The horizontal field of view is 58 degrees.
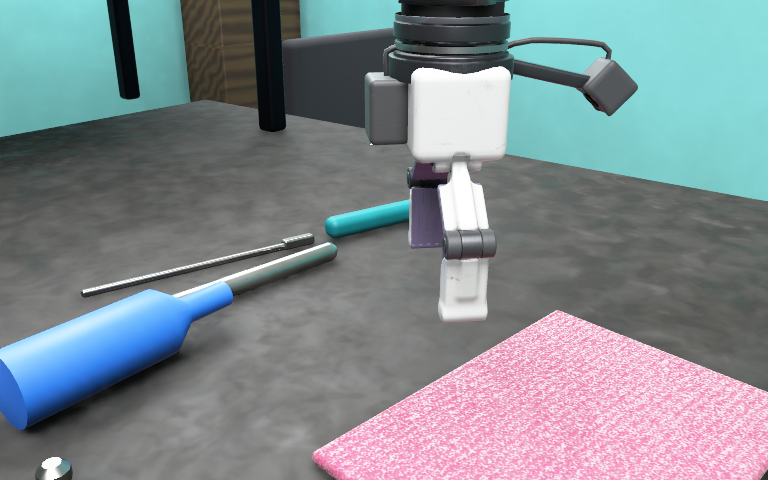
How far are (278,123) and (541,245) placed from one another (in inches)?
27.77

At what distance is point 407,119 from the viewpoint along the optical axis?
380 millimetres

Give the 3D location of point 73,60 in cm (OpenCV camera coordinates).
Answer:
(-94.3, -54.5, 209.9)

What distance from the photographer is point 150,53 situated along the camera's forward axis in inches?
90.55

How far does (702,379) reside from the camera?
546 millimetres

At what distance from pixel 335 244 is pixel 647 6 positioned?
1.353m

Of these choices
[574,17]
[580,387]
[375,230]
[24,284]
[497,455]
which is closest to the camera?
[497,455]

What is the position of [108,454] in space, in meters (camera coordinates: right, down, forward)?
(-0.190, 0.148, 0.476)

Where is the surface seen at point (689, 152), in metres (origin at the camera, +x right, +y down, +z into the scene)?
(0.808, -0.231, 1.829)

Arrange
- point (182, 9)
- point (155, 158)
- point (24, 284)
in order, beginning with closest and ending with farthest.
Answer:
point (24, 284), point (155, 158), point (182, 9)

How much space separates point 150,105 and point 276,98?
3.854ft

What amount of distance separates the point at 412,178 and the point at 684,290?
15.69 inches

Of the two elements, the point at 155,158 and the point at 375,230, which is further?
the point at 155,158

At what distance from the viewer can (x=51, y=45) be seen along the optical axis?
203.7cm

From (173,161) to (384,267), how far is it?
1.840 feet

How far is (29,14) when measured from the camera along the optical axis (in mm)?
1968

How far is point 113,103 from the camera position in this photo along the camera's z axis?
2236 mm

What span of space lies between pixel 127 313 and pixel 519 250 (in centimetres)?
45.3

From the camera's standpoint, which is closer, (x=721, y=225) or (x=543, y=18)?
(x=721, y=225)

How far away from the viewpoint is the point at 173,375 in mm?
567

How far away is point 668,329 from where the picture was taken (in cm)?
64.1

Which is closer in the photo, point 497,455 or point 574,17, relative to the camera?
point 497,455

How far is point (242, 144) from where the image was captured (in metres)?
1.278
